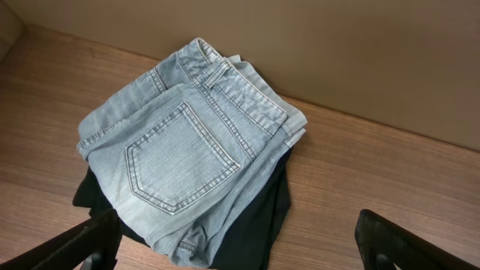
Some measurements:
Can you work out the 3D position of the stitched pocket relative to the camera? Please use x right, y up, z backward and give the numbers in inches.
[-3.2, -1.6, -13.2]
